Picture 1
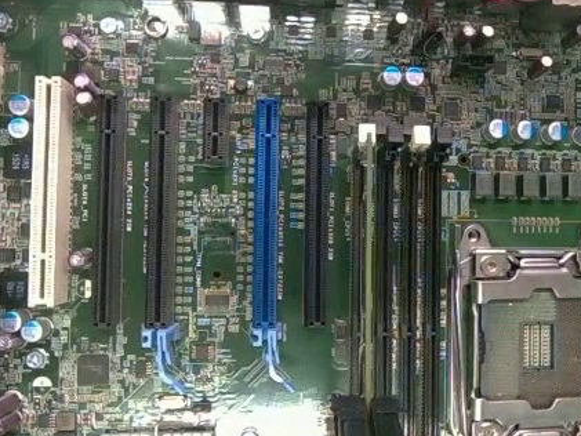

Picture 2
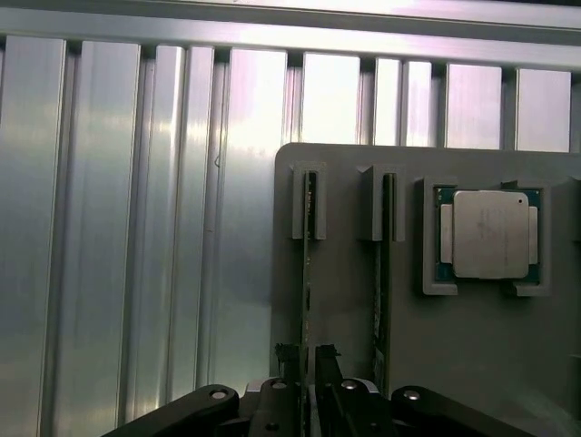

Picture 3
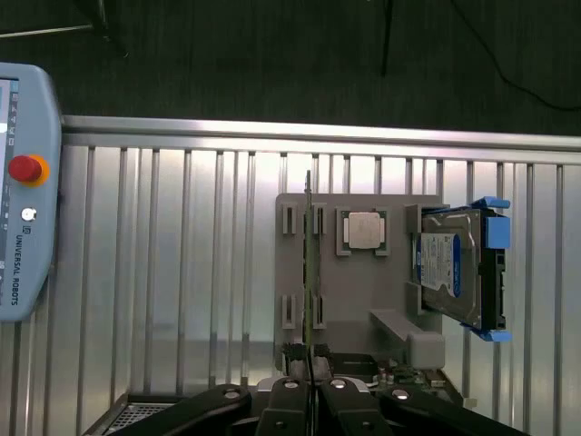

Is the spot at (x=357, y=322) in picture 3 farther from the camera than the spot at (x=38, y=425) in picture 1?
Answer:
Yes
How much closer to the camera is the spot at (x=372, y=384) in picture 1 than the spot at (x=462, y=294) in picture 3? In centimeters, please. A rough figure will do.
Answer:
9 cm
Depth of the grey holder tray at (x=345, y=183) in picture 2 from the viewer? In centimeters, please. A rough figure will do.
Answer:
18 cm
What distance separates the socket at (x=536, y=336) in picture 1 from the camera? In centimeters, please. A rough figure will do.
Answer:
23 cm
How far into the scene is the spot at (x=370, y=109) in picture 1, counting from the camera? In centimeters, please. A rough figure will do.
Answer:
23 cm
